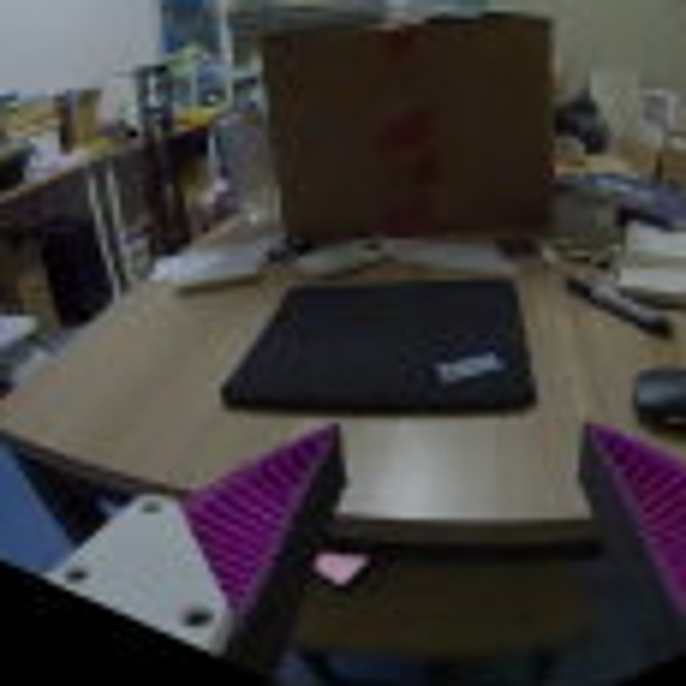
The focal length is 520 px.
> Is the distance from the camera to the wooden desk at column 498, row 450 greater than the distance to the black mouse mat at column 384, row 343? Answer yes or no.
no
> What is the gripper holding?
Nothing
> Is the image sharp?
No, the image is blurry and low in resolution.
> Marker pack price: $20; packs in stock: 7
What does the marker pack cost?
The marker pack costs $20.
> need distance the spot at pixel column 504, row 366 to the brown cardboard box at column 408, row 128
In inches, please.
About 15.8 inches, straight-line.
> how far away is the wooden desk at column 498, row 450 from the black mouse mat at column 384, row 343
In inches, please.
Straight line: 6.7 inches.
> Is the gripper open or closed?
The gripper is open.
